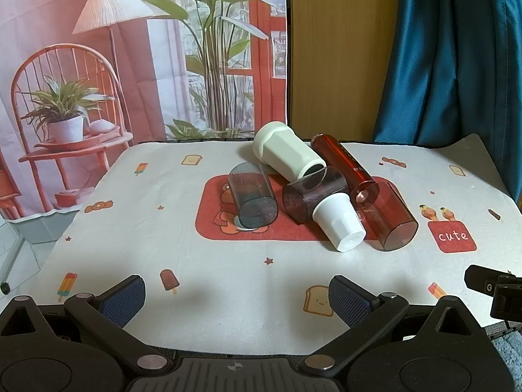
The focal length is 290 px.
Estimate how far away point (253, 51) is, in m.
0.701
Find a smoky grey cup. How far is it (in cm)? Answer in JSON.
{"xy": [254, 196], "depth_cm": 40.2}
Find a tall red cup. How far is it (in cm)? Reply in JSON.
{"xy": [345, 169], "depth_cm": 45.8}
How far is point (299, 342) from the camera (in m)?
0.291
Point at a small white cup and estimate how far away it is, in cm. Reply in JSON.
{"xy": [340, 219], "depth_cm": 36.9}
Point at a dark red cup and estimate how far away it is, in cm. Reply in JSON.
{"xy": [391, 215], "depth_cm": 36.2}
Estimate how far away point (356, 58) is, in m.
0.583
